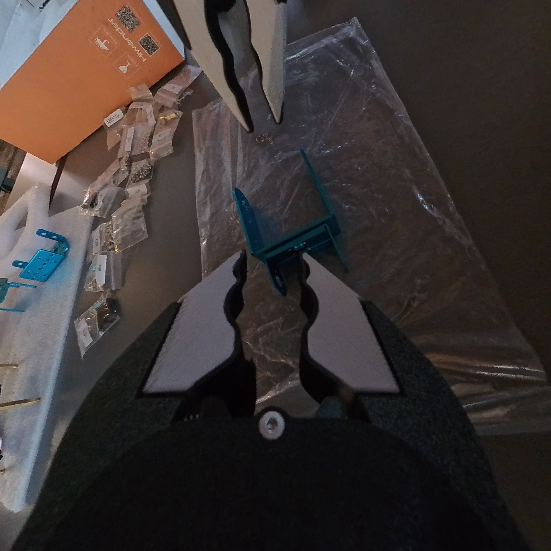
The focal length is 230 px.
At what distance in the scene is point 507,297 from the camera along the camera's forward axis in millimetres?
110

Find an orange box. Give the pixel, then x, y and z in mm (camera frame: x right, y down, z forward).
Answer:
[74,83], at (-248, -237, 286)

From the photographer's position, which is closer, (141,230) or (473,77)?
(473,77)

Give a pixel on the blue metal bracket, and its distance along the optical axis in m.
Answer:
(298, 236), 0.140 m

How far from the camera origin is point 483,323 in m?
0.111

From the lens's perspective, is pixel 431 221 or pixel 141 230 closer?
pixel 431 221

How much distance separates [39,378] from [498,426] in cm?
37.1

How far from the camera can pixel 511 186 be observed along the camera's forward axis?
4.74 inches

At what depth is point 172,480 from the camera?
0.142ft

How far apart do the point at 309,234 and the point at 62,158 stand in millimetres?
459

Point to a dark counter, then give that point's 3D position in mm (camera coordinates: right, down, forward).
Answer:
(477, 89), at (121, -112, 139)

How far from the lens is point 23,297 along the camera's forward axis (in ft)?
0.972

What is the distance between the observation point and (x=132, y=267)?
0.230 metres

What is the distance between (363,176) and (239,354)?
14.2cm

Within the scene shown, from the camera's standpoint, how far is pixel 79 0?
0.743ft

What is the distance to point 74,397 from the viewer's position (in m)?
0.217

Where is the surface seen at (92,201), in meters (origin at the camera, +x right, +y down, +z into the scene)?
(-0.221, -0.089, 0.279)

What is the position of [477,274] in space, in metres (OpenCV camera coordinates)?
(0.102, -0.001, 0.117)

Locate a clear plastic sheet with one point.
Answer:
(402, 208)

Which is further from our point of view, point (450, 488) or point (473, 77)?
point (473, 77)

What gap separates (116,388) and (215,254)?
0.137 m
